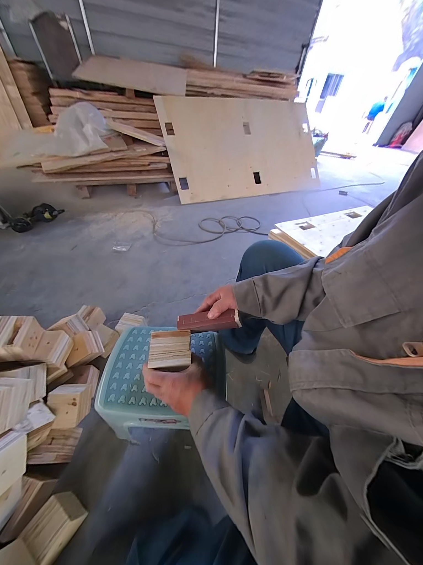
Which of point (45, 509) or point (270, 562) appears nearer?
point (270, 562)

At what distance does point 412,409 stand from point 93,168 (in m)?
2.183

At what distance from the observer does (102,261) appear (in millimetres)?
1191

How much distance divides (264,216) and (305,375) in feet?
6.262

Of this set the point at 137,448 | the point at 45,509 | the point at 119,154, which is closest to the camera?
the point at 45,509

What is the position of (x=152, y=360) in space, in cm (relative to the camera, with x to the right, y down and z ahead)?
(-12.7, 16.7, 39.2)

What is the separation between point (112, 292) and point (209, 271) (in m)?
0.587

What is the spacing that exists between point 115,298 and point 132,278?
15.3 centimetres

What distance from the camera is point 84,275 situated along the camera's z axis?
43.50 inches

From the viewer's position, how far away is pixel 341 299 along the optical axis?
228 mm

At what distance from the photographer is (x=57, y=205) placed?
1.788 metres

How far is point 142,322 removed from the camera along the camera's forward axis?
794 millimetres

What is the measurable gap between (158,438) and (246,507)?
0.535 meters

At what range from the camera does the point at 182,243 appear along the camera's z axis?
1408 mm

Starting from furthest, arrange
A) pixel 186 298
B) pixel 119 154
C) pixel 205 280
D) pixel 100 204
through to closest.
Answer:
pixel 100 204, pixel 119 154, pixel 205 280, pixel 186 298

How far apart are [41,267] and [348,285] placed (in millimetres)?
1535

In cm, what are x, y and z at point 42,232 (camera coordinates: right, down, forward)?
(-127.5, -37.6, 138.3)

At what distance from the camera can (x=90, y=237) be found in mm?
1386

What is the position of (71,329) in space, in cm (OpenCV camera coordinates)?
(-54.5, 18.2, 71.3)

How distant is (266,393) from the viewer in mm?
695

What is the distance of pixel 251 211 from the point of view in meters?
1.904

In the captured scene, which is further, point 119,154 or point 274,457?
point 119,154

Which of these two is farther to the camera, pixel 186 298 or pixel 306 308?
pixel 186 298
